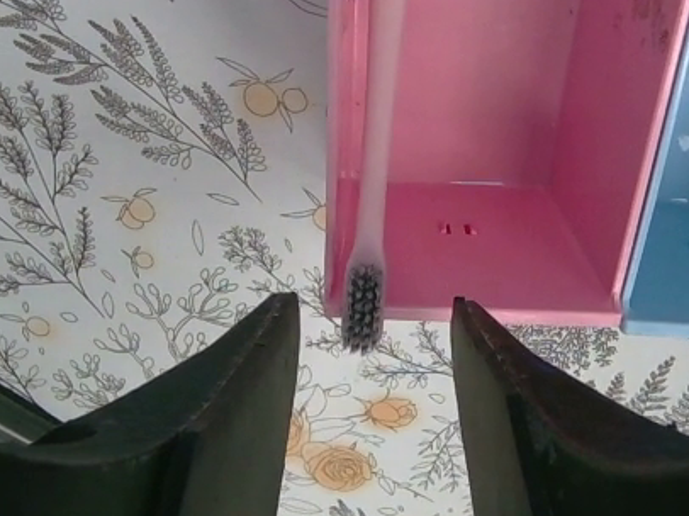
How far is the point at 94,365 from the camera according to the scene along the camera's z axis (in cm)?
27.4

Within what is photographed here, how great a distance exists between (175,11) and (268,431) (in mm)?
146

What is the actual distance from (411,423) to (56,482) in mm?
248

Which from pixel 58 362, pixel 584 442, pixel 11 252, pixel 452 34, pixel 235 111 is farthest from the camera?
pixel 58 362

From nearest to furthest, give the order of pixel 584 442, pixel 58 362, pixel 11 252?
1. pixel 584 442
2. pixel 11 252
3. pixel 58 362

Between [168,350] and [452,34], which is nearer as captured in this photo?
[452,34]

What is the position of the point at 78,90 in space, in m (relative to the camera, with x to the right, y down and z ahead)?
(-0.086, -0.054, 0.218)

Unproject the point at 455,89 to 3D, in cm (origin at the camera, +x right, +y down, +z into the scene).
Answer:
(3.5, -5.3, 20.6)

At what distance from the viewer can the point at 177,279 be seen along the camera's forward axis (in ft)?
0.826

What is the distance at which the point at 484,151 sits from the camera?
0.709ft

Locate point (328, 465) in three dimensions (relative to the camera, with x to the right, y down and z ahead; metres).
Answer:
(-0.007, 0.091, 0.296)

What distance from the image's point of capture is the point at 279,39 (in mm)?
207

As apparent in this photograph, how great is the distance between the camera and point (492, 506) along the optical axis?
92mm

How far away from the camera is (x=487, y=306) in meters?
0.161

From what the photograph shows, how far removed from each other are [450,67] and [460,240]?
5.6 centimetres

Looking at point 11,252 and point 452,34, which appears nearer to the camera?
point 452,34

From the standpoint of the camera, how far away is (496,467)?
0.296 ft

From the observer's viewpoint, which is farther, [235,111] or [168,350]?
[168,350]

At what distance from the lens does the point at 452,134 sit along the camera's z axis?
0.214 m

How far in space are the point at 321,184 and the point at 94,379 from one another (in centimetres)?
12.9

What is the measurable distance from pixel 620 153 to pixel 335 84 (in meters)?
0.073

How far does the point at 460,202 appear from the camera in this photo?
8.23 inches
